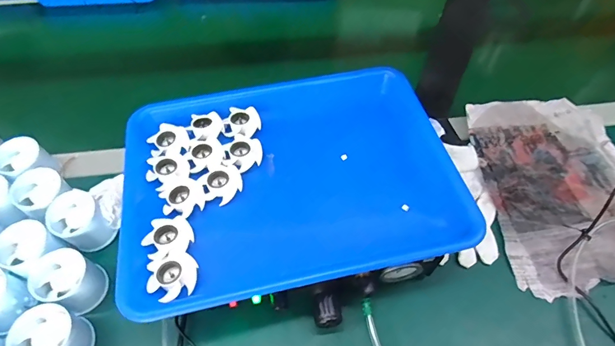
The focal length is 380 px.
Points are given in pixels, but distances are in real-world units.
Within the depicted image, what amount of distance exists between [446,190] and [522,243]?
139 mm

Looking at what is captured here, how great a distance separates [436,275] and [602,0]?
0.84 metres

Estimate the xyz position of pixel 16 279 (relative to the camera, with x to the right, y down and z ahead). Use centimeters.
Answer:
(-29.1, 10.6, 37.9)

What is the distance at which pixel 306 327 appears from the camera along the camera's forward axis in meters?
0.38

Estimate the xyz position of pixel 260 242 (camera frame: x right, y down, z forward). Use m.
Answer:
(-0.046, 0.069, 0.376)

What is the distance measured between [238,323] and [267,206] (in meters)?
0.12

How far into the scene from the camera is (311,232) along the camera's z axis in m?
0.39

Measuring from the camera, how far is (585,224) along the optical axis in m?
0.45

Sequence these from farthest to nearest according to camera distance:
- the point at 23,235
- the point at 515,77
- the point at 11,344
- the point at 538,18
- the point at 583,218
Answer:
the point at 515,77, the point at 538,18, the point at 583,218, the point at 23,235, the point at 11,344

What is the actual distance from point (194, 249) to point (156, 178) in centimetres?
9.4

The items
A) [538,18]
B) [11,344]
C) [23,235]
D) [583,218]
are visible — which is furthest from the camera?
[538,18]

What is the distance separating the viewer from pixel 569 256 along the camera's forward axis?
42.9 centimetres

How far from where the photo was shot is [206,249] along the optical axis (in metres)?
0.36

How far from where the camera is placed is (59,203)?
16.42 inches

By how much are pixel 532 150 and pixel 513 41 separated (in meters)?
0.72

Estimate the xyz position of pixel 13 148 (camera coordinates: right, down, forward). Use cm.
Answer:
(-35.9, -3.0, 46.2)

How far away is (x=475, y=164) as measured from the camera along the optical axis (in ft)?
1.60

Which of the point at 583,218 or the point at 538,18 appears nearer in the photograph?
the point at 583,218

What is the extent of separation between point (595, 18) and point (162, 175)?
1.05m

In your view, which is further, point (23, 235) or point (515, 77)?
point (515, 77)

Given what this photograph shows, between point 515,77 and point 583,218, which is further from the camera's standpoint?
point 515,77

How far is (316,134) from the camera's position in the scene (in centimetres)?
44.2

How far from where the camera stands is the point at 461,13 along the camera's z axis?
387 mm
